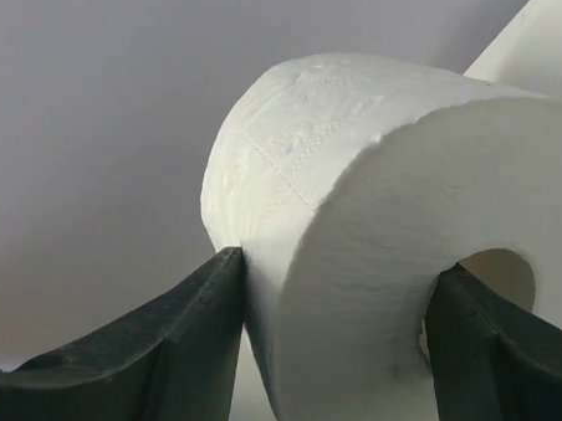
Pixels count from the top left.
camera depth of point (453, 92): 0.114 meters.
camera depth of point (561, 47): 0.172 meters.
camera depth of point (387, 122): 0.111 meters.
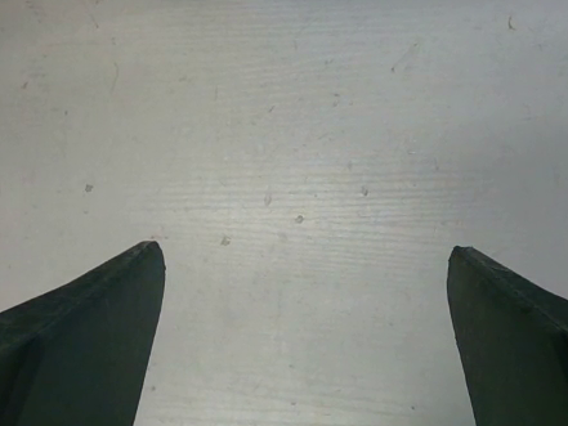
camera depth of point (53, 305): 0.101 meters.
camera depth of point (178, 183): 0.323 meters.
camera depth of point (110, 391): 0.114 meters.
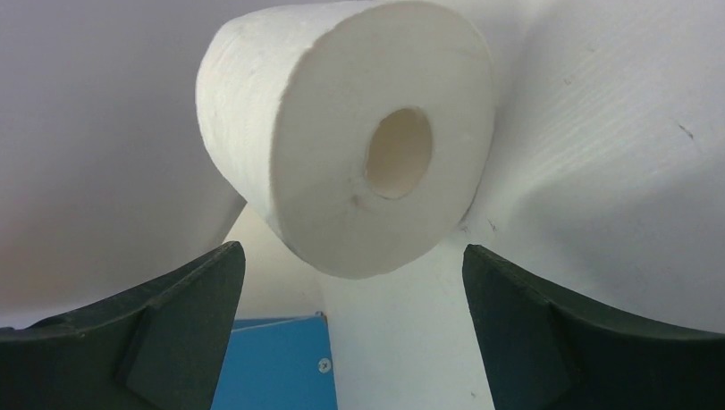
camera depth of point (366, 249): 0.155 meters.
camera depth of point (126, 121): 0.289 meters.
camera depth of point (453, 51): 0.132 meters.
